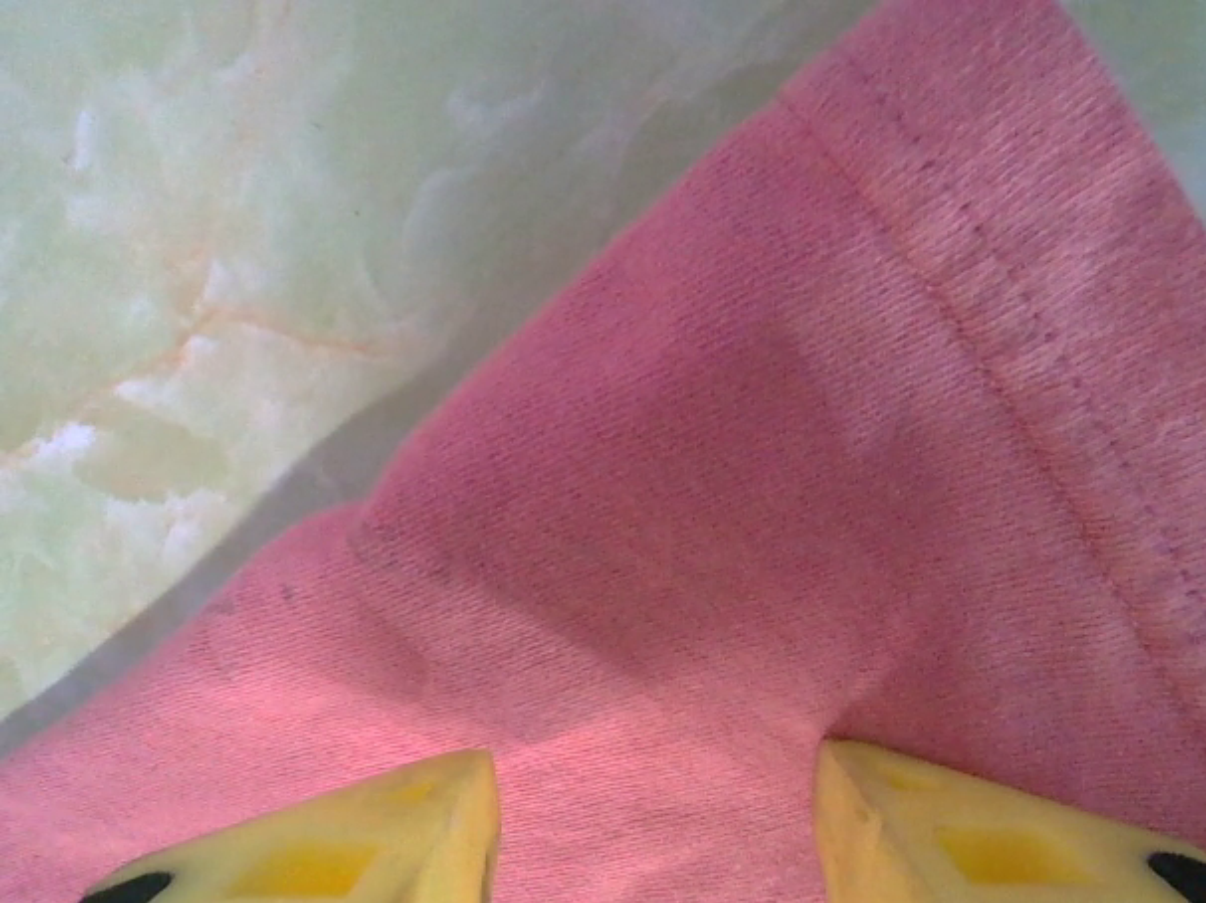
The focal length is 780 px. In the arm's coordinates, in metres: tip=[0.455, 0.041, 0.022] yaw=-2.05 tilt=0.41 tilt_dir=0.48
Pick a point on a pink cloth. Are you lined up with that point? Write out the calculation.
Pink cloth: at (886, 446)
Spot straight below the gripper: (669, 760)
Offset right in the image: about 0.024 m
Offset up in the image: about 0.040 m
Image right, in the arm's axes = (cos(yaw), sin(yaw)) = (cos(-2.05), sin(-2.05)) = (-0.461, -0.887)
Image up, in the arm's axes = (-sin(yaw), cos(yaw)) = (0.887, -0.461)
Move = offset right * image right + offset up * image up = 0.024 * (-0.461, -0.887) + 0.040 * (0.887, -0.461) = (0.024, -0.040) m
New position = tip + move = (0.455, 0.041) + (0.024, -0.040) = (0.479, 0.001) m
Distance to move = sqrt(0.024^2 + (-0.040)^2) = 0.047 m
Lined up (within 0.02 m)? 0.047 >= 0.02, so no
